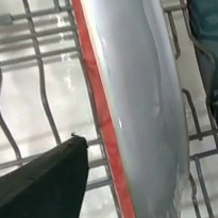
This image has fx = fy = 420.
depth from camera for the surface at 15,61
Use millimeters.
314 millimeters
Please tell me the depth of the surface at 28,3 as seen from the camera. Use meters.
0.322 meters
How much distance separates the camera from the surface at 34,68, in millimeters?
321 millimeters
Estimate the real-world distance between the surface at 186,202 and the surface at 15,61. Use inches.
6.5 inches
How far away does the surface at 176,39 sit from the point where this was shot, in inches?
12.7 inches
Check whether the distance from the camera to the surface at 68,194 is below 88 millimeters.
no
